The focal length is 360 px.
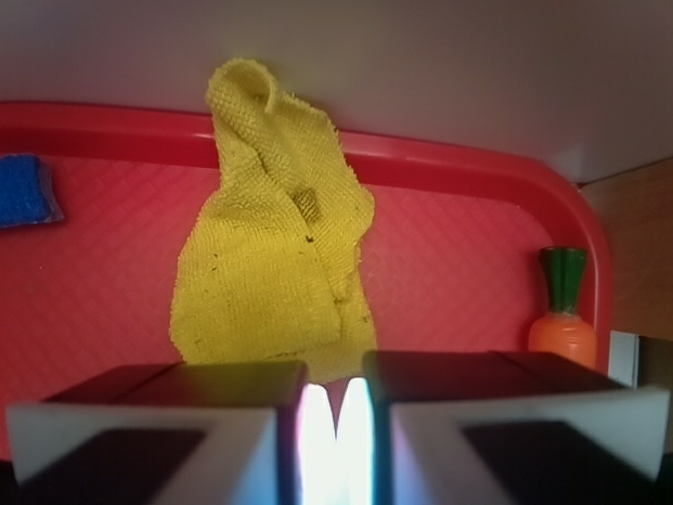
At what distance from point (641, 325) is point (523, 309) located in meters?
0.054

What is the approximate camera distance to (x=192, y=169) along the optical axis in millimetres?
167

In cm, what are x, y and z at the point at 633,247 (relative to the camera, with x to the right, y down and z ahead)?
(14.8, -0.3, 17.2)

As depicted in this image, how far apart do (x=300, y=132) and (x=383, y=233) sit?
0.212 feet

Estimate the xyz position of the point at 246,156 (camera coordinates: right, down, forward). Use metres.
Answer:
(-0.035, -0.037, 0.136)

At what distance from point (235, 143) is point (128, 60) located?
0.049 m

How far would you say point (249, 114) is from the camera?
0.129 m

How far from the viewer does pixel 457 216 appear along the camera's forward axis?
18.7 cm

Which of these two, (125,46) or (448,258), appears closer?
(125,46)

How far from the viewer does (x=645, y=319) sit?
16.3 centimetres

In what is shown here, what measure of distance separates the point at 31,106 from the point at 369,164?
0.156 meters

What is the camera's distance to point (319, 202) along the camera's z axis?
0.150 m

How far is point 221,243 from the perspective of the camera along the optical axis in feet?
0.469

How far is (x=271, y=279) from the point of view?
0.137 metres

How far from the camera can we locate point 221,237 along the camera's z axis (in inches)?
5.66

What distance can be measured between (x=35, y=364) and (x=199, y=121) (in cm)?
13.5

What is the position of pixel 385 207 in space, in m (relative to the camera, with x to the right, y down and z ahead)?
(0.024, -0.023, 0.180)

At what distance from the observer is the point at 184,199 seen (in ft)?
0.542

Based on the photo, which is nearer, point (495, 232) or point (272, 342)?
point (272, 342)

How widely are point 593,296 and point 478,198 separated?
2.93 inches
